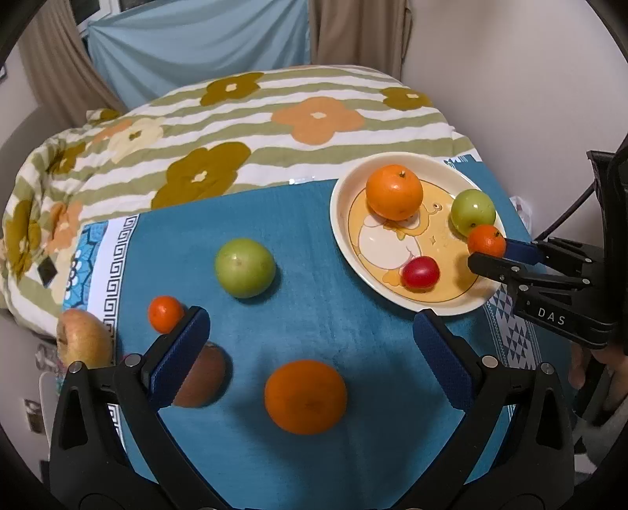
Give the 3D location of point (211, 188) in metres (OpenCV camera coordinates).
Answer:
(-0.243, -0.126, 0.539)

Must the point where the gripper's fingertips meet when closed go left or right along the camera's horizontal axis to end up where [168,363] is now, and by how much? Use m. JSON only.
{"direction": "left", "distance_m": 0.050}

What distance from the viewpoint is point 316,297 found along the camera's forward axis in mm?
213

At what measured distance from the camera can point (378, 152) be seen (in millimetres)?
607

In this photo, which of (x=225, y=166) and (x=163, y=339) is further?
(x=225, y=166)

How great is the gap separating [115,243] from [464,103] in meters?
1.187

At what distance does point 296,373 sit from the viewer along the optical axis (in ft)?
0.464

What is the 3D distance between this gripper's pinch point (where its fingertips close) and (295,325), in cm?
8.0

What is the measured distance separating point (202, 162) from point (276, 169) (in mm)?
219

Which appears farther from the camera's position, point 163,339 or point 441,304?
point 441,304

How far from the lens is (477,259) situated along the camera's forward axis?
0.163 m

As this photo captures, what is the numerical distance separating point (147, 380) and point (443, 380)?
10.6 centimetres

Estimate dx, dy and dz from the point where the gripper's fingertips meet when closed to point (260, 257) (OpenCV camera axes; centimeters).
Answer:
(-4.1, -2.1, 6.0)

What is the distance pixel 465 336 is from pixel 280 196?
0.834ft

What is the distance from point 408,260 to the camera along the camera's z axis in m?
0.225

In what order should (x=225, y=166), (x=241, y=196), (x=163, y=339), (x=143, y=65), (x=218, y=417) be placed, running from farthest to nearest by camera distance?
1. (x=143, y=65)
2. (x=225, y=166)
3. (x=241, y=196)
4. (x=218, y=417)
5. (x=163, y=339)

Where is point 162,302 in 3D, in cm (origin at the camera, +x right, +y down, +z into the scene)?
(-13.0, 5.4, 17.7)

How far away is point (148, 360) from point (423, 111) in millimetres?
921

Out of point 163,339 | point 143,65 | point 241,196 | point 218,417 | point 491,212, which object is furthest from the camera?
point 143,65

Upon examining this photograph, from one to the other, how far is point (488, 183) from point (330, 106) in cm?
61.0

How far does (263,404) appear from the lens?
161 mm

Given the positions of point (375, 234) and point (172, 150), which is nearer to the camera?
point (375, 234)

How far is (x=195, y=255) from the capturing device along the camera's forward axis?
23.7 centimetres

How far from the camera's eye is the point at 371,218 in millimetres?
252

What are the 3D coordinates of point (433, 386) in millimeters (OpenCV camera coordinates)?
(106, 128, 163)

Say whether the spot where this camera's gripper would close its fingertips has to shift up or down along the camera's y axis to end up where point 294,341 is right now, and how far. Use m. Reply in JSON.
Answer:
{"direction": "down", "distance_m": 0.051}

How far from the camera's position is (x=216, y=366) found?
0.513 feet
